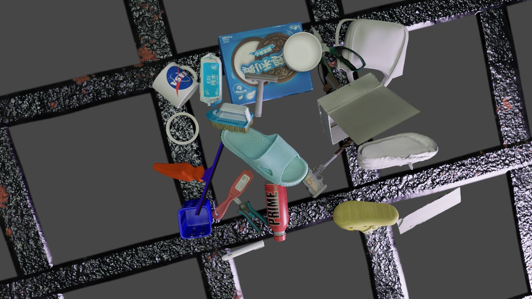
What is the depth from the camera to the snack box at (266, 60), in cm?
108.1
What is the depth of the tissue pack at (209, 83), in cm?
105.3
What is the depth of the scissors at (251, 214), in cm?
113.1
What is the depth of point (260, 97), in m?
1.018
